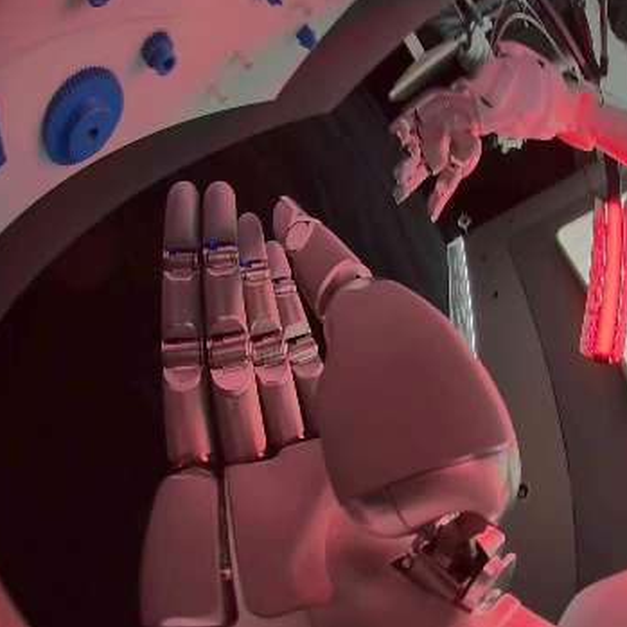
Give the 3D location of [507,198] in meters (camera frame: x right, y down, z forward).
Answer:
(2.393, -1.139, 2.239)

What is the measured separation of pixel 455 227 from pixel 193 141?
323.6 centimetres

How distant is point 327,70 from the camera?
0.388 m

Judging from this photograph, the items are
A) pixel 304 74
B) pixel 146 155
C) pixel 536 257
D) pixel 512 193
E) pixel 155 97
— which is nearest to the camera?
pixel 155 97

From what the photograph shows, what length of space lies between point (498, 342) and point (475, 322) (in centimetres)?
31.9

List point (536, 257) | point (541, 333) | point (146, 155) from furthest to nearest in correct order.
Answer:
1. point (536, 257)
2. point (541, 333)
3. point (146, 155)

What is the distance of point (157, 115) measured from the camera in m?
0.174

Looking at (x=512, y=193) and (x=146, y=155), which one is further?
(x=512, y=193)

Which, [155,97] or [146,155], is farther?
[146,155]

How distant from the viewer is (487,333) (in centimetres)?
162.4

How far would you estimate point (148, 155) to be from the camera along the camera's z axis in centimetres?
21.9

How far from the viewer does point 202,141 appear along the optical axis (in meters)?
0.294

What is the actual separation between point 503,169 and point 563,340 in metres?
1.955

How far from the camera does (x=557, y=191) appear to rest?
1730 millimetres

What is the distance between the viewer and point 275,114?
1.366 ft

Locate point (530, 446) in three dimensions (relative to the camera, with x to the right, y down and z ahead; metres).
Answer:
(1.192, 0.637, 0.934)

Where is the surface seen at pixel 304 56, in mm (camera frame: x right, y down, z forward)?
(-23, -297, 275)

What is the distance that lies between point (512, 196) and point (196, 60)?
3.405 m

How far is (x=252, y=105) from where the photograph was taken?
31.5cm

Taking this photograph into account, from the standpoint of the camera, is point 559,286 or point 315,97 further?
point 559,286

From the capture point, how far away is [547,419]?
0.933 metres

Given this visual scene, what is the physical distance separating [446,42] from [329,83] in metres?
1.242

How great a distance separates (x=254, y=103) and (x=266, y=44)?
124 millimetres
